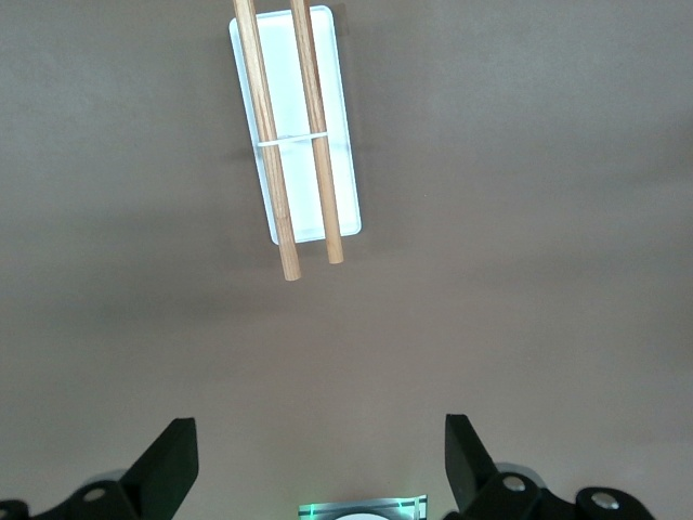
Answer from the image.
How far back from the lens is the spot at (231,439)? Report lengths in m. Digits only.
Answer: 0.579
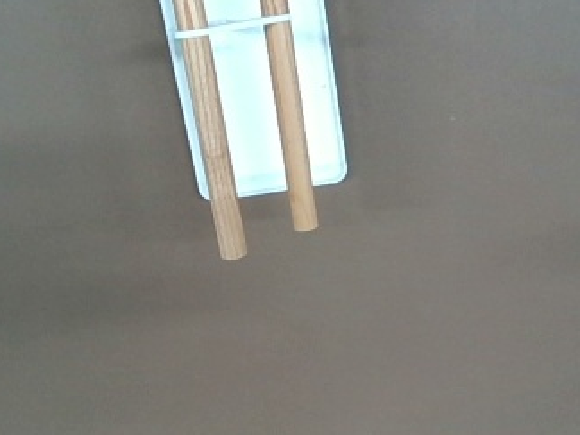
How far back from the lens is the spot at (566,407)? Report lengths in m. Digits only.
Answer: 0.551
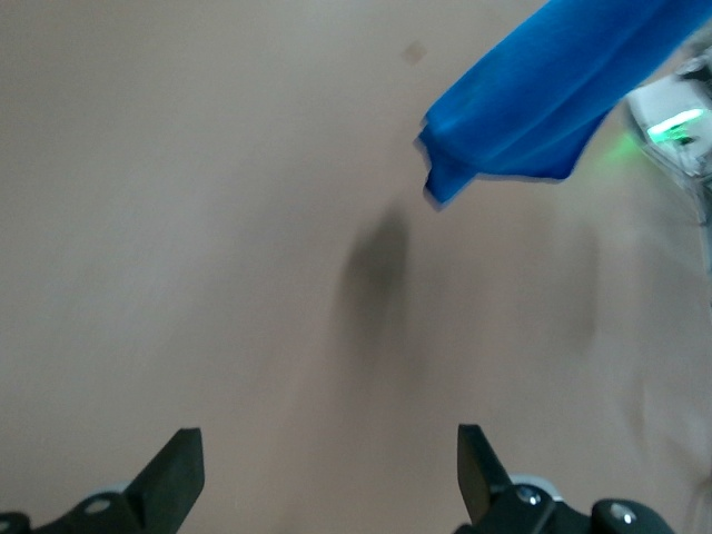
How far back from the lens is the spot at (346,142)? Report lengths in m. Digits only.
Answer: 0.499
